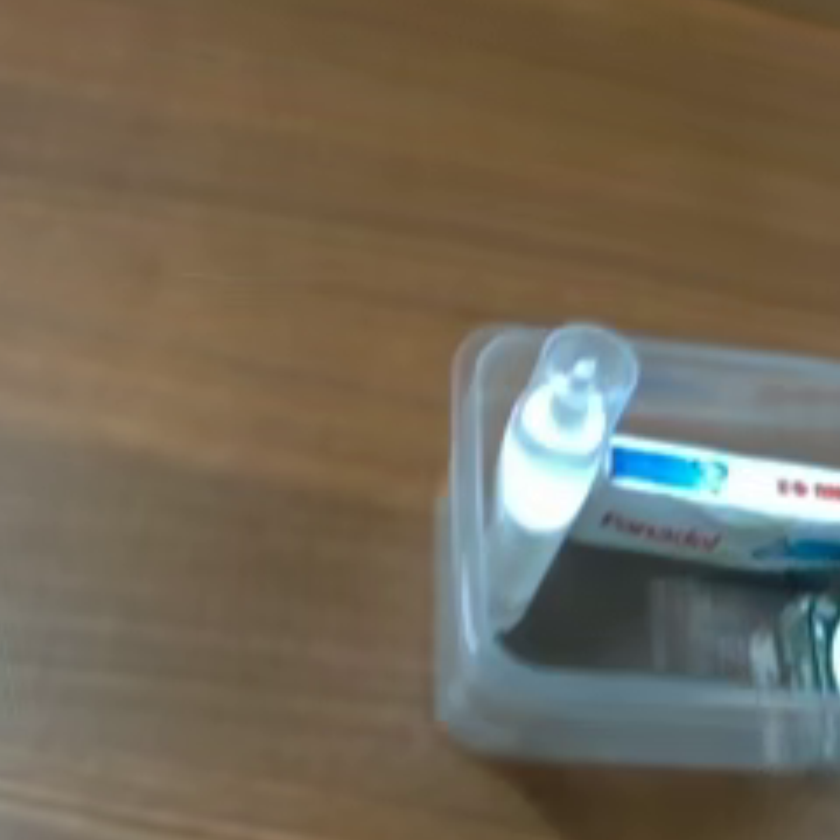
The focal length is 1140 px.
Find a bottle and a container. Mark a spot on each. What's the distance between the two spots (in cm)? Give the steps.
Bottle: at (575, 397), depth ≈ 33.7 cm
Container: at (544, 705), depth ≈ 35.2 cm
Difference in the image plane ≈ 9.5 cm
Depth difference = 35.2 − 33.7 = 1.5 cm
Distance = √(difference in the image plane² + depth difference²) = √(9.5² + 1.5²) = 9.6 cm
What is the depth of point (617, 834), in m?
0.41
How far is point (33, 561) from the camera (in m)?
0.42
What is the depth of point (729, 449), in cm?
44.8
